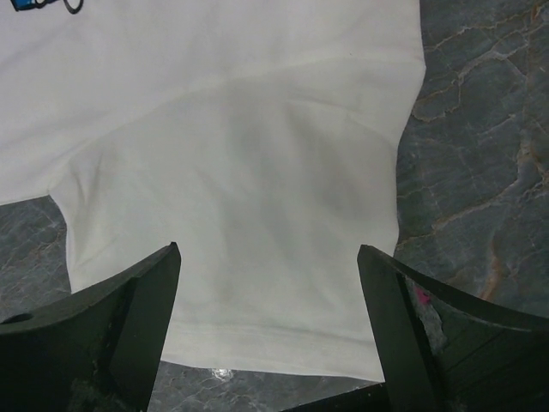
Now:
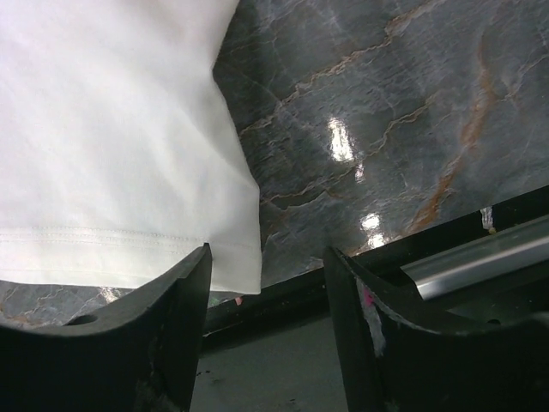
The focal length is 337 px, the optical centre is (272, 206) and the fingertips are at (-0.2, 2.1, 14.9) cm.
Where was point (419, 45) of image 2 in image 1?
[453, 237]
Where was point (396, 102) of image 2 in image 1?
[436, 272]
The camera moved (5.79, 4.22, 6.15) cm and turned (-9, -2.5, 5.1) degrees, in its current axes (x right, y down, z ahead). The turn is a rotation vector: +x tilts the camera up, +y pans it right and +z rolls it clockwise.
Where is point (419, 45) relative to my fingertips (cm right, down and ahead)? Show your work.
Same point in image 1: (453, 237)
Lens distortion: small
Without the rotation = (453, 237) rotated by (9, 2.5, -5.1) degrees = (472, 167)
Disparity in y = 167 - 45 = 122 px
Pixels from centre = 167 - 206 = -39 px
Depth = (focal length * move down - pixels from centre * move ahead) / disparity = (337 * 4.22 - (-39) * 6.15) / 122 = (1422.14 - (-239.85)) / 122 = 1661.99 / 122 = 13.6 cm
Right of the camera = (x - centre x) * depth / focal length = (419 - 272) * 13.6 / 337 = 5.9 cm
Down from the camera = (y - centre y) * depth / focal length = (45 - 206) * 13.6 / 337 = -6.5 cm
From the fingertips = (right, down, depth) - fingertips = (5.9, -6.5, 13.6) - (-0.2, 2.1, 14.9) = (6.1, -8.6, -1.3) cm
Would closing now pinch that exact spot? no
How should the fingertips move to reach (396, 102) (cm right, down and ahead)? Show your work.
Same point in image 1: (436, 272)
Lens distortion: small
Without the rotation = (436, 272) rotated by (9, 2.5, -5.1) degrees = (455, 204)
Disparity in y = 204 - 102 = 102 px
Pixels from centre = 204 - 206 = -2 px
Depth = (focal length * move down - pixels from centre * move ahead) / disparity = (337 * 4.22 - (-2) * 6.15) / 102 = (1422.14 - (-12.3)) / 102 = 1434.44 / 102 = 14.1 cm
Right of the camera = (x - centre x) * depth / focal length = (396 - 272) * 14.1 / 337 = 5.2 cm
Down from the camera = (y - centre y) * depth / focal length = (102 - 206) * 14.1 / 337 = -4.4 cm
From the fingertips = (right, down, depth) - fingertips = (5.2, -4.4, 14.1) - (-0.2, 2.1, 14.9) = (5.4, -6.5, -0.8) cm
Would closing now pinch that exact spot? no
